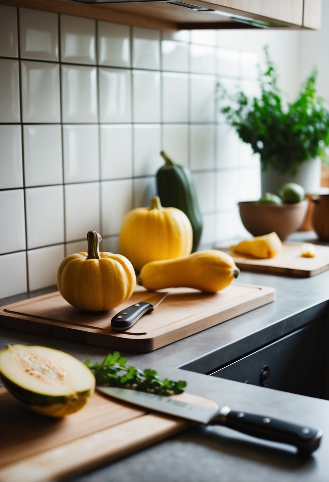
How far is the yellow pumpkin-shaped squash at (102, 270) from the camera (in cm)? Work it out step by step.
Opposite edges: (69, 255), (122, 303)
Real span across the line of sight ≈ 12.9 cm
Span in pixels = √((122 - 69)² + (303 - 255)²) = 72 px
Focal length ≈ 610 px
Distance = focal length · real span / span in pixels = 610 · 12.9 / 72 = 109.3 cm
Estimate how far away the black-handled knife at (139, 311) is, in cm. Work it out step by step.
Opposite edges: (115, 331), (165, 292)
Real span across the line of sight ≈ 11.1 cm
Span in pixels = √((165 - 115)² + (331 - 292)²) = 63 px
Distance = focal length · real span / span in pixels = 610 · 11.1 / 63 = 107.5 cm
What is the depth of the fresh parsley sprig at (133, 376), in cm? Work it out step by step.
Opposite edges: (85, 365), (185, 381)
Real span across the line of sight ≈ 13.7 cm
Span in pixels = √((185 - 85)² + (381 - 365)²) = 101 px
Distance = focal length · real span / span in pixels = 610 · 13.7 / 101 = 82.7 cm
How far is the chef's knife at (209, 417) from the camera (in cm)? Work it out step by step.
Opposite edges: (99, 386), (317, 448)
Real span across the line of sight ≈ 26.5 cm
Span in pixels = √((317 - 99)² + (448 - 386)²) = 227 px
Distance = focal length · real span / span in pixels = 610 · 26.5 / 227 = 71.2 cm
